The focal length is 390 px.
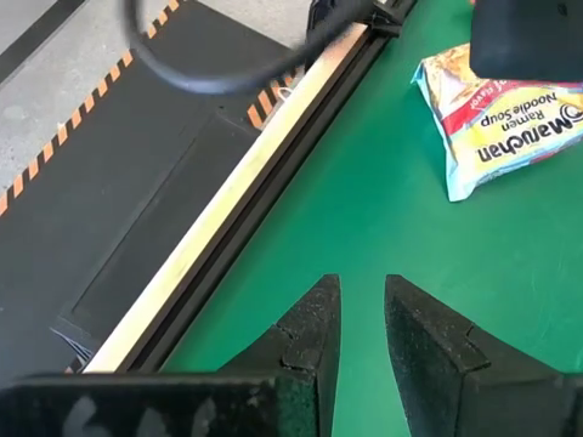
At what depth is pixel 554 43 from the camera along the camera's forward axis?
0.16 m

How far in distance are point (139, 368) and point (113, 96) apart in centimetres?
119.4

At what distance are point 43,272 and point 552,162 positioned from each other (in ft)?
3.97

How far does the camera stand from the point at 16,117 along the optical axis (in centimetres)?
127.7

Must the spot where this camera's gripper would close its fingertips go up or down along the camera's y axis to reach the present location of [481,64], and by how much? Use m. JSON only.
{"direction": "up", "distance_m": 0.092}

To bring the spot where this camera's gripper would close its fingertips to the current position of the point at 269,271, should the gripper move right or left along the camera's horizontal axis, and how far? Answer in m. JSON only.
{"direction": "left", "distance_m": 0.036}

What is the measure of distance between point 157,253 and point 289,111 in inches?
16.40

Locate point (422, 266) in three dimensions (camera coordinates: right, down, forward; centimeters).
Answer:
(10.0, 3.7, 29.4)

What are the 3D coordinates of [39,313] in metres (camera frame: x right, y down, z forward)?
(-0.656, 0.250, 1.085)

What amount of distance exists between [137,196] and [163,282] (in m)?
0.95

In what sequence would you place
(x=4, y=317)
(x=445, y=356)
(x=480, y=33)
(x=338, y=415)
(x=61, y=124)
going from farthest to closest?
(x=61, y=124) > (x=4, y=317) > (x=338, y=415) > (x=480, y=33) > (x=445, y=356)

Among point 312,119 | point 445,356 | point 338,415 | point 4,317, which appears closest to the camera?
point 445,356

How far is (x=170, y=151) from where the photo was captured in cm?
120.3

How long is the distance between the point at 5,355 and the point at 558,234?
1254mm

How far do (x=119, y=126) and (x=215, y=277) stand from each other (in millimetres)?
1103

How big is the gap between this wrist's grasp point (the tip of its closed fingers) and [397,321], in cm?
2.2

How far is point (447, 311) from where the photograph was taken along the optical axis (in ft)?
0.26

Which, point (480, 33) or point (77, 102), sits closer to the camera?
point (480, 33)

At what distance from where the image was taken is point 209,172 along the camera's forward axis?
693 millimetres

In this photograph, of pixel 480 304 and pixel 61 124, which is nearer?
pixel 480 304

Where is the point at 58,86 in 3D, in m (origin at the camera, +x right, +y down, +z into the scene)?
(-0.726, -0.414, 1.303)

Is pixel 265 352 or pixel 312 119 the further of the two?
pixel 312 119

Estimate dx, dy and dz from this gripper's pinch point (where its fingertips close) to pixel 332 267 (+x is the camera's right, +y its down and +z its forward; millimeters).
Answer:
(11, 17, 187)

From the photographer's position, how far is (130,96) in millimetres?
1263

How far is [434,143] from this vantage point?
12.67 inches

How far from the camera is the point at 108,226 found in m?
1.14

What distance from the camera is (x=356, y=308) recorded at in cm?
28.6
